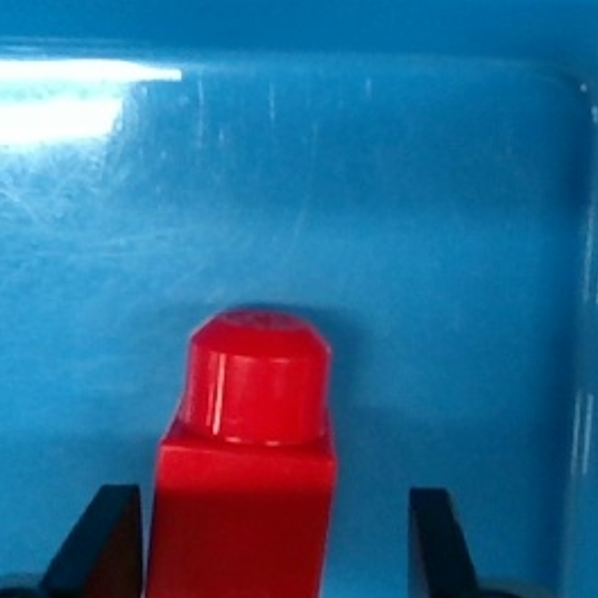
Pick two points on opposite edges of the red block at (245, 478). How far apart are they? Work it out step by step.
True size ≈ 3.0 cm
Edges: (156, 469), (334, 487)
Apparent size = sqrt((334 - 156)^2 + (487 - 469)^2) = 179 px
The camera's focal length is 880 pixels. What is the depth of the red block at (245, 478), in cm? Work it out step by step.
Distance = focal length * true size / apparent size = 880 * 3.0 / 179 = 14.7 cm
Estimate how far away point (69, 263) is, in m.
0.174
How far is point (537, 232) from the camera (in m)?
0.177
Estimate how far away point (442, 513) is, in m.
0.147
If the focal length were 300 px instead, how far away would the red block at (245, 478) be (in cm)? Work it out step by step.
Distance = focal length * true size / apparent size = 300 * 3.0 / 179 = 5.0 cm
